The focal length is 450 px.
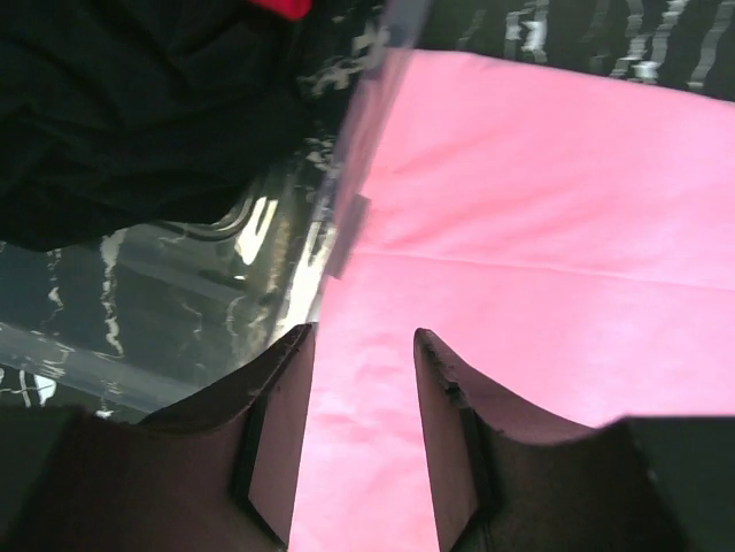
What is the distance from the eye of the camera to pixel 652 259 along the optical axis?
26.7cm

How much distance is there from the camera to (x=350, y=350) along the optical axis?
0.286 metres

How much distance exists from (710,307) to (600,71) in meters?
0.158

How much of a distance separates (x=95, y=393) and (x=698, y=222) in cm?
39.6

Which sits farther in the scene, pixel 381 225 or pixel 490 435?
pixel 381 225

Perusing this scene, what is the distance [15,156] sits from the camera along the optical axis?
217 millimetres

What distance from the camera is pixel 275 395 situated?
0.308 feet

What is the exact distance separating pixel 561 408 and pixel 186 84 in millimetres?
288

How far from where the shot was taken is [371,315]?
0.281 m

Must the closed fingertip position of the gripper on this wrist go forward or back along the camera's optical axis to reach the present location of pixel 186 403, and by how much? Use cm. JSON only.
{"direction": "back", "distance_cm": 6.5}

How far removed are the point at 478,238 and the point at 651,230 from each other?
0.103 metres

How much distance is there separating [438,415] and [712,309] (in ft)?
0.839

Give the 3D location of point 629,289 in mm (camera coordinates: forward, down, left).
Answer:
(271, 6, -159)

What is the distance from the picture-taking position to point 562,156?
10.07 inches

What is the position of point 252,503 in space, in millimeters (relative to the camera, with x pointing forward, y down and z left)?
(78, 39, 20)

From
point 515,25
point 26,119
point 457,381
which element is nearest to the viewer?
point 457,381

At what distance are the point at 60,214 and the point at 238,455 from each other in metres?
0.243

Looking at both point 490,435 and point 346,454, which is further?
point 346,454

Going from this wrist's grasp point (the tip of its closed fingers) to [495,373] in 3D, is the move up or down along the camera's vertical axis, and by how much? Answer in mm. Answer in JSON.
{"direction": "down", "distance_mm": 40}

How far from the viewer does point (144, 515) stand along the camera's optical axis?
1.90 inches

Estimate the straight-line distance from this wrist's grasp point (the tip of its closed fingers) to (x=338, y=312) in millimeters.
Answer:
133

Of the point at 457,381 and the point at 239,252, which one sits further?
the point at 239,252

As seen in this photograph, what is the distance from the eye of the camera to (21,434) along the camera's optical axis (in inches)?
1.29

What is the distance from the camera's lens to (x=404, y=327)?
0.282m

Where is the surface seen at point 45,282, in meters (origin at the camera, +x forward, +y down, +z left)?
(0.282, 0.001, 0.206)

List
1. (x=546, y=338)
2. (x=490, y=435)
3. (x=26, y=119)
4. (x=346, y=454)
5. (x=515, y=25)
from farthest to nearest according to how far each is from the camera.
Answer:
(x=346, y=454) > (x=546, y=338) > (x=515, y=25) > (x=26, y=119) > (x=490, y=435)

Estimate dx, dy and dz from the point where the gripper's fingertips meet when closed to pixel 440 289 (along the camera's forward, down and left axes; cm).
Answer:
(12.6, -1.4, -4.6)
